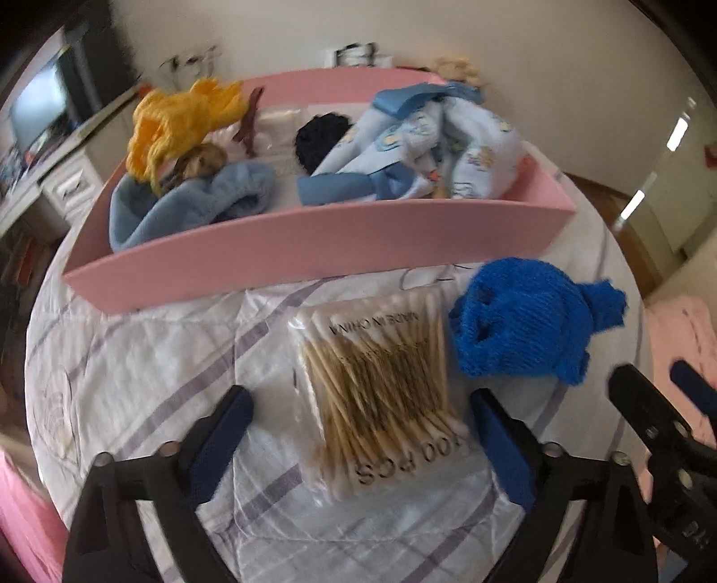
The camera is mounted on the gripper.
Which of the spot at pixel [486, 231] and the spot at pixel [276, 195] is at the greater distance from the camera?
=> spot at pixel [276, 195]
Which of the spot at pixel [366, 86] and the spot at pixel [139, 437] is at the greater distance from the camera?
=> spot at pixel [366, 86]
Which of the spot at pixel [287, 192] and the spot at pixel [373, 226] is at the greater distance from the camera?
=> spot at pixel [287, 192]
